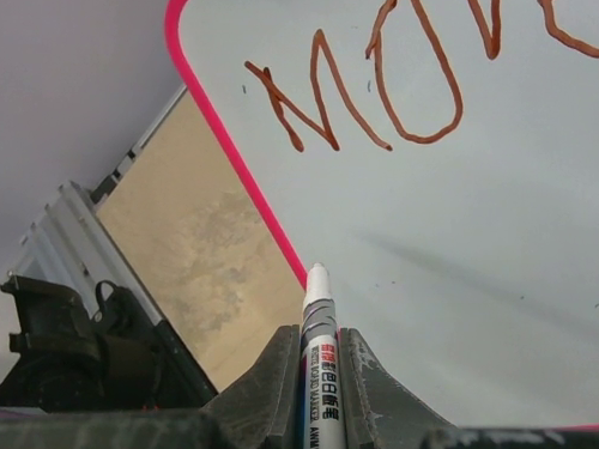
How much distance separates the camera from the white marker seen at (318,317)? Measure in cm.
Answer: Looks like 13.9 cm.
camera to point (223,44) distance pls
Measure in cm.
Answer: Around 21.2 cm.
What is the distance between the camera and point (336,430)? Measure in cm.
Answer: Estimated at 7.3 cm.
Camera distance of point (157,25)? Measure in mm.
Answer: Estimated at 610 mm.
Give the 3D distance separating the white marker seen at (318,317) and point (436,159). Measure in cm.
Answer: Straight line: 10.3 cm.
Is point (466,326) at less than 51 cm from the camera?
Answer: yes
